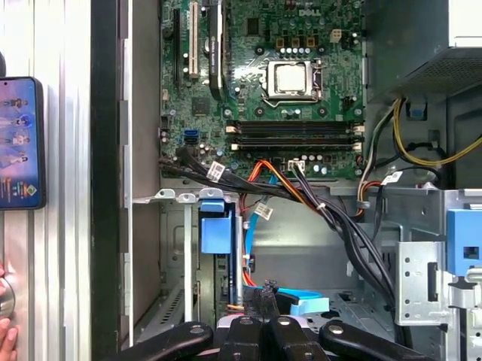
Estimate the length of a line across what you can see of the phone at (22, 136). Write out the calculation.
Physical size ≈ 16.6 cm
Edge pixels: (22, 77), (22, 209)
Size in the image = 209 − 77 = 132 px
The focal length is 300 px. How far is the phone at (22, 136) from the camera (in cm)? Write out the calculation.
Depth = focal length × physical size / size in the image = 300 × 16.6 / 132 = 37.7 cm
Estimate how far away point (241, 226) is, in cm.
23.5
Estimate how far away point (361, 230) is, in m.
0.288
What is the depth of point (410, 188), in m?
0.249
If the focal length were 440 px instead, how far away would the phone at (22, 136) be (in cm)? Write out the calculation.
Depth = focal length × physical size / size in the image = 440 × 16.6 / 132 = 55.3 cm
